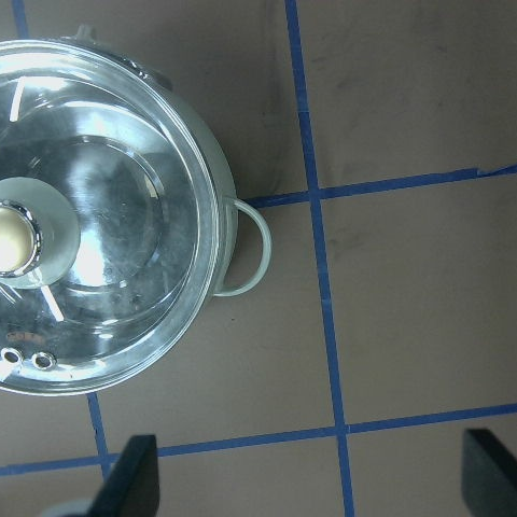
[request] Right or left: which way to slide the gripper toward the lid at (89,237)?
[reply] Left.
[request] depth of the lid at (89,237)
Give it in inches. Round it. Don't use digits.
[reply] Fourteen inches.
